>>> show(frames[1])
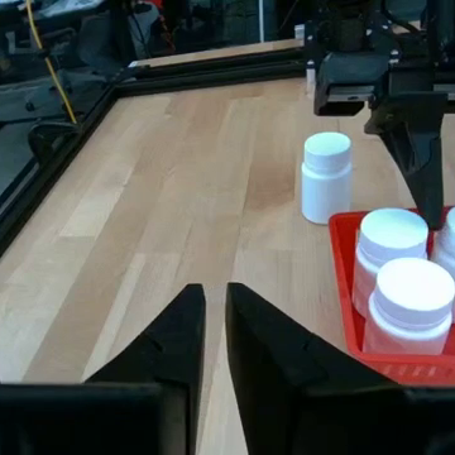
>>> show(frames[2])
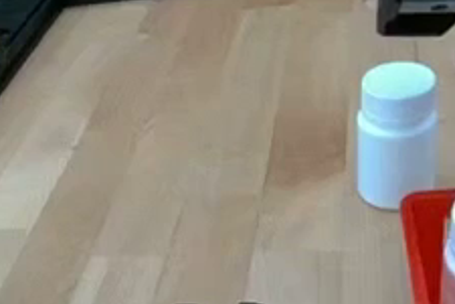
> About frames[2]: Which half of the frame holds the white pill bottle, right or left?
Right
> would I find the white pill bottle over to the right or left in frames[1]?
Right
